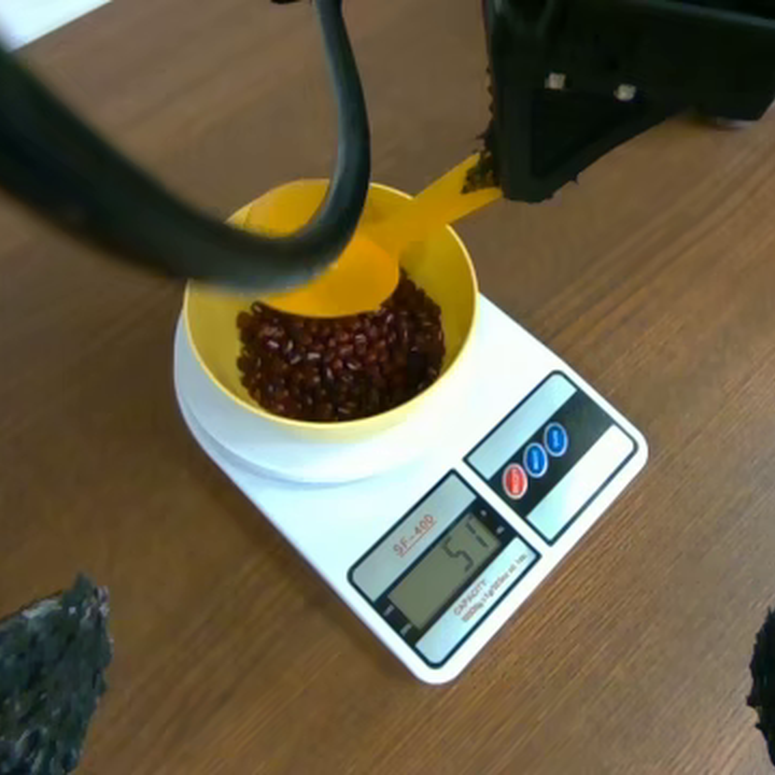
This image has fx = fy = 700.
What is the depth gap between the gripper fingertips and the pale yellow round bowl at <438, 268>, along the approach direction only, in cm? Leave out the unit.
23.6
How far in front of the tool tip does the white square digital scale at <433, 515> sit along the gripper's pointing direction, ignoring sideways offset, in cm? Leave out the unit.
18.5
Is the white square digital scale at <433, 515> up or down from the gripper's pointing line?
down
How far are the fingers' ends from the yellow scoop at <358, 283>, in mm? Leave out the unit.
220
